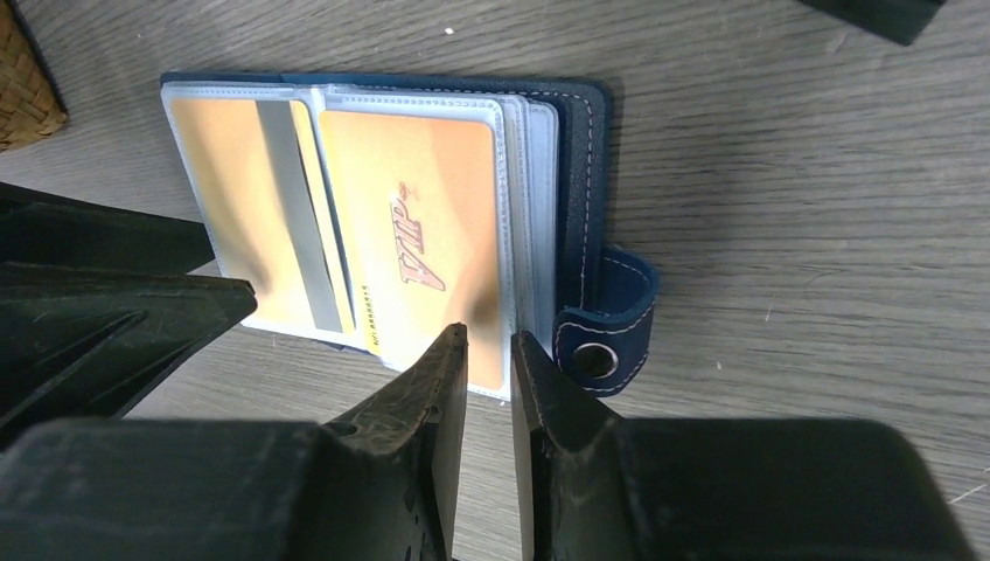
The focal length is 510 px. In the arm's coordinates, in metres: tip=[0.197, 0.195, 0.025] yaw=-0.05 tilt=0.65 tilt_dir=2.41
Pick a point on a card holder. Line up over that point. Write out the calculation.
Card holder: at (606, 279)
Spot straight below the gripper: (494, 333)
Error right in the image ≈ 0.031 m
Error up in the image ≈ 0.026 m
Image right, in the arm's axes = (cos(yaw), sin(yaw)) = (cos(-0.05), sin(-0.05)) = (0.999, -0.050)
Image up, in the arm's axes = (-sin(yaw), cos(yaw)) = (0.050, 0.999)
Move = error right × image right + error up × image up = 0.031 × (0.999, -0.050) + 0.026 × (0.050, 0.999) = (0.032, 0.024) m
Goal = tip + move = (0.197, 0.195) + (0.032, 0.024) = (0.229, 0.219) m
Length of the move = √(0.032² + 0.024²) = 0.040 m
Lined up to begin with (within 0.02 m)? 0.040 ≥ 0.02, so no
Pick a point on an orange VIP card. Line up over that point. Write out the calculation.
Orange VIP card: at (410, 164)
Spot straight below the gripper: (494, 333)
Error right in the image ≈ -0.024 m
Error up in the image ≈ 0.049 m
Image right, in the arm's axes = (cos(yaw), sin(yaw)) = (cos(-0.05), sin(-0.05)) = (0.999, -0.050)
Image up, in the arm's axes = (-sin(yaw), cos(yaw)) = (0.050, 0.999)
Move = error right × image right + error up × image up = -0.024 × (0.999, -0.050) + 0.049 × (0.050, 0.999) = (-0.022, 0.050) m
Goal = tip + move = (0.197, 0.195) + (-0.022, 0.050) = (0.175, 0.245) m
Length of the move = √((-0.022)² + 0.050²) = 0.055 m
Lined up to begin with (within 0.02 m)? 0.055 ≥ 0.02, so no
